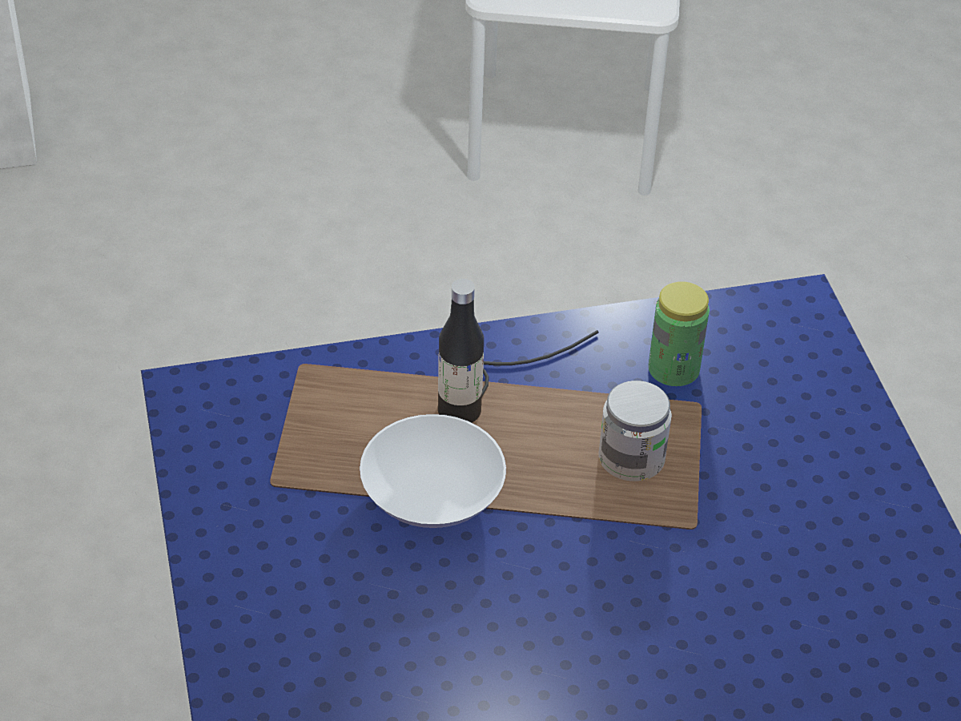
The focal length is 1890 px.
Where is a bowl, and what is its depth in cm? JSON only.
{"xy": [432, 470], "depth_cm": 251.3}
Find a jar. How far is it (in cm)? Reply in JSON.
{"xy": [678, 334], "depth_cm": 256.5}
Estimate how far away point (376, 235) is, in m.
4.059
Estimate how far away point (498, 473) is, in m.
2.466
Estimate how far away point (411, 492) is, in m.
2.486
